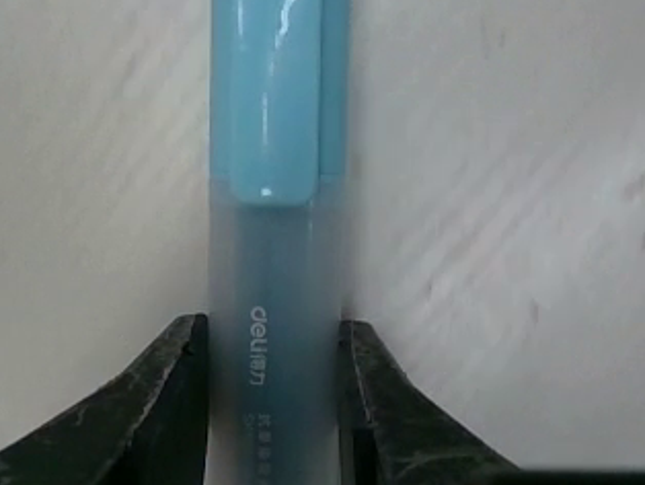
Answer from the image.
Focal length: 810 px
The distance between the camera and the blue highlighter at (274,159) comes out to 0.13 m.
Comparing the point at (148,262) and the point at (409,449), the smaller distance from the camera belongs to the point at (409,449).
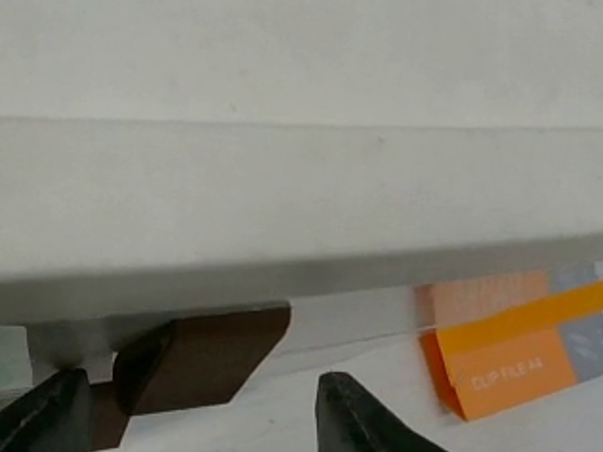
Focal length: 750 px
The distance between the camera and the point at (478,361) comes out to 0.40 m.
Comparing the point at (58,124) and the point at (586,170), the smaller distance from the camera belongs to the point at (58,124).
